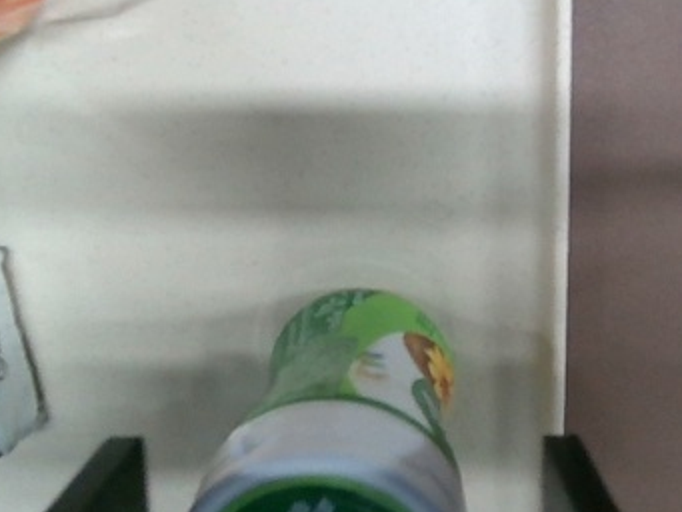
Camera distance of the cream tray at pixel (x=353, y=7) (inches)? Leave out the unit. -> 7.5
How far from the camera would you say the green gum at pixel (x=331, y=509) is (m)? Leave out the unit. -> 0.140
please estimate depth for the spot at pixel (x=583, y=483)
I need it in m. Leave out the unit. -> 0.121
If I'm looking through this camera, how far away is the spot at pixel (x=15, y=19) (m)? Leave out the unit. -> 0.187
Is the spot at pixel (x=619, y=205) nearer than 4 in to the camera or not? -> Nope
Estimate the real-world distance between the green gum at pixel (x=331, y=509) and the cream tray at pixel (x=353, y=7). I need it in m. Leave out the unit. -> 0.118
